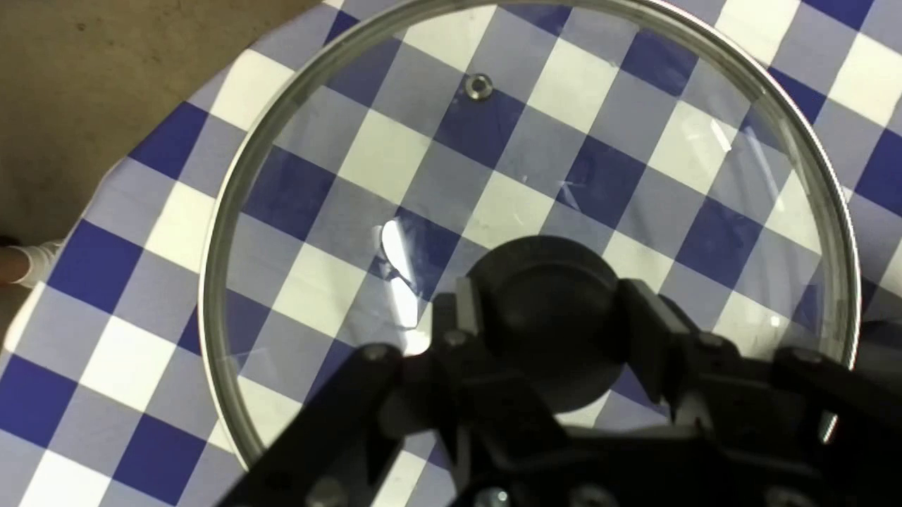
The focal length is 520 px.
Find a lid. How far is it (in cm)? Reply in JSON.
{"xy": [659, 182], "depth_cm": 30.6}
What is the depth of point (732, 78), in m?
0.200
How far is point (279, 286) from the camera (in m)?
0.299
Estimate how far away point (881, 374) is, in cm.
24.0
